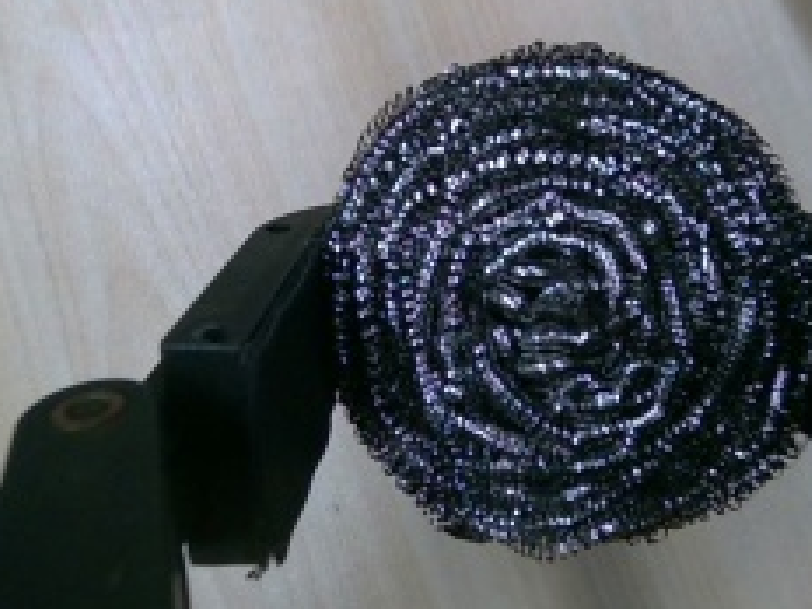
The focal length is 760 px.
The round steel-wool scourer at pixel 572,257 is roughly 5.3 centimeters across.
